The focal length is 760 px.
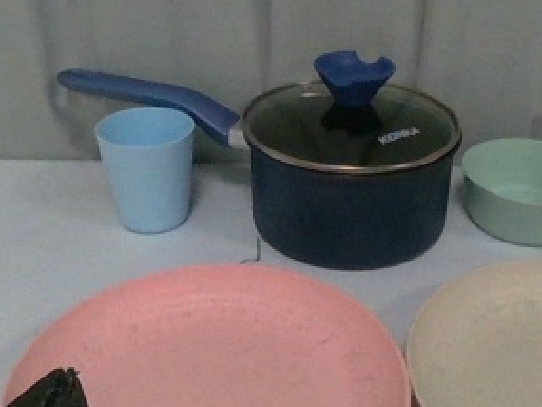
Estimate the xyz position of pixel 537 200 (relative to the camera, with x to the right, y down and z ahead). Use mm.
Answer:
(233, -2, 651)

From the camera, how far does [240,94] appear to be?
2.185 ft

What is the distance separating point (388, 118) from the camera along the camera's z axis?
574 millimetres

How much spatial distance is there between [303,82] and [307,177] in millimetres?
138

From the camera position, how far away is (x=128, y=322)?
1.649ft

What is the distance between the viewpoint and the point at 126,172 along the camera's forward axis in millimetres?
581

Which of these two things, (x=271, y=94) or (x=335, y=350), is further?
(x=271, y=94)

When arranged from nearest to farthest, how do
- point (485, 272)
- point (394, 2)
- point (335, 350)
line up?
point (335, 350)
point (485, 272)
point (394, 2)

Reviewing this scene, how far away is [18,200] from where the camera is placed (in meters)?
0.663

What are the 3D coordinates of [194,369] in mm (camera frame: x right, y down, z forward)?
(-47, 104, 475)

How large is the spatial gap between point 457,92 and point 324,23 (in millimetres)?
134

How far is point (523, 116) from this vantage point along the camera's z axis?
671 millimetres

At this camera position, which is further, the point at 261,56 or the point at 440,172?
the point at 261,56

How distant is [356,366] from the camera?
18.01 inches

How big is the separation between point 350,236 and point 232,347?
0.404 ft

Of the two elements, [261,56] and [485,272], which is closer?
[485,272]

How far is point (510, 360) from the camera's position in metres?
0.472

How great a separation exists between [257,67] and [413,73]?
0.134 meters

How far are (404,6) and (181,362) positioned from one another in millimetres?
335

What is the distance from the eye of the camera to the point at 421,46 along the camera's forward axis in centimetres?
63.8

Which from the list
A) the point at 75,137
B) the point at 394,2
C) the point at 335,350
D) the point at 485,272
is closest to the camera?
the point at 335,350

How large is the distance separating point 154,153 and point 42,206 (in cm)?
14.0

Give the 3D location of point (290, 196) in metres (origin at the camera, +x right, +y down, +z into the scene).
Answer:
(0.014, -0.005, 0.554)
